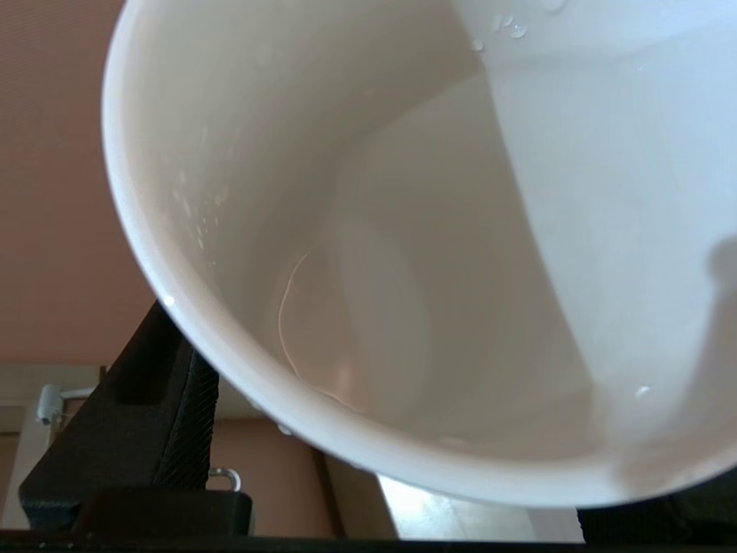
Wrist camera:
The spot at pixel (479, 259) sits 137 mm from the camera.
The depth of the spot at pixel (37, 71) is 263 mm.
The segment joining the spot at pixel (479, 259) and the spot at pixel (0, 330) has a length of 383 mm.
Depth-wise, the spot at pixel (107, 231) exceeds the spot at pixel (443, 151) by 207 mm.
The spot at pixel (26, 130) sits 280 mm from the camera.
Between the spot at pixel (457, 193) and the spot at pixel (0, 330), the greater distance from the camera belongs to the spot at pixel (0, 330).
